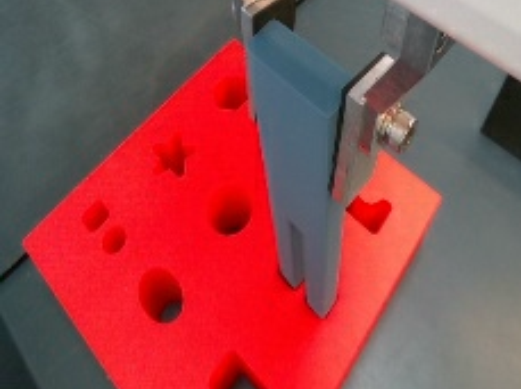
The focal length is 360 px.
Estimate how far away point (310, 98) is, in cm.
11.5
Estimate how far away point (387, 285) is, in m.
0.25
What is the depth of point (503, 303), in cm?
29.0
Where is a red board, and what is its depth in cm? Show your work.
Location: (178, 212)
Edge pixels: (90, 177), (347, 369)
Size in the image = √((347 - 90)² + (369 - 177)²) = 321 px
Physical size ≈ 22.7 cm
Distance from the camera = focal length · physical size / size in the image = 360 · 22.7 / 321 = 25.5 cm
